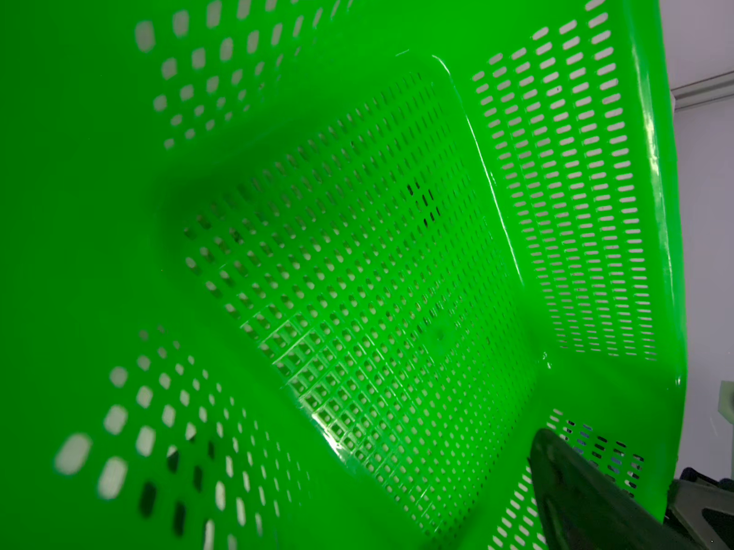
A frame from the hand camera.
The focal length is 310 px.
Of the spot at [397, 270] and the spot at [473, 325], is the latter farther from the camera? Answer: Yes
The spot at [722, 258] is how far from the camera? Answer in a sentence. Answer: Measured from the camera, the spot at [722, 258] is 19.5 inches away.
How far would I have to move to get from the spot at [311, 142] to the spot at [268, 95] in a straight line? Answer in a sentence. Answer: A string stretched from the spot at [311, 142] to the spot at [268, 95] would measure 1.2 inches.
